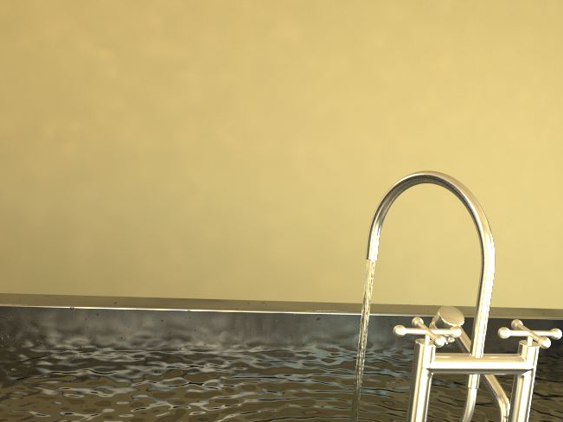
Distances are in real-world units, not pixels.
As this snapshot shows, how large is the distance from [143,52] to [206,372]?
2.68 meters

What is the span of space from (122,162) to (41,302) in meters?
2.38

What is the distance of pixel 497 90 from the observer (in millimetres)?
4534

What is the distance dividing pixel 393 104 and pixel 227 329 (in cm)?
274

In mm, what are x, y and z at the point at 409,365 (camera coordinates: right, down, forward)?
(337, 408, 1993)

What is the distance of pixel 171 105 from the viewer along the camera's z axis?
13.8 feet

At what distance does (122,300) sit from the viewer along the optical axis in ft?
6.49

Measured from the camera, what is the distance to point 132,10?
13.5 ft

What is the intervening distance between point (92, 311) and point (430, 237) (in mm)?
3020

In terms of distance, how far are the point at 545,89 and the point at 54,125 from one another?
2.84 metres

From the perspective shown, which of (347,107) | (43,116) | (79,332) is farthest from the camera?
(347,107)

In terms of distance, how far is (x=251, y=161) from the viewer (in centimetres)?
434

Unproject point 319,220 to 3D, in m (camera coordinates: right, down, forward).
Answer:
(0.22, 0.05, 4.47)

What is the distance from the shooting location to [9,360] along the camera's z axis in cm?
182

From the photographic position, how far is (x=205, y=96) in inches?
167

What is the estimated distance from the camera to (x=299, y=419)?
1.59m

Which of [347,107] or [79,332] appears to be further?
[347,107]

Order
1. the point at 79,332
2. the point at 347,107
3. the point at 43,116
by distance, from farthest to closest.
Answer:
the point at 347,107 → the point at 43,116 → the point at 79,332

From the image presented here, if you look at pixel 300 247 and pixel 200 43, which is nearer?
pixel 200 43

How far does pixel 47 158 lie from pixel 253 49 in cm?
124

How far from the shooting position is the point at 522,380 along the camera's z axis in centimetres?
109

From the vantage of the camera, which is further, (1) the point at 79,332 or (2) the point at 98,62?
(2) the point at 98,62

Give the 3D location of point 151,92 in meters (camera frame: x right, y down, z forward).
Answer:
(-0.69, -0.63, 4.19)
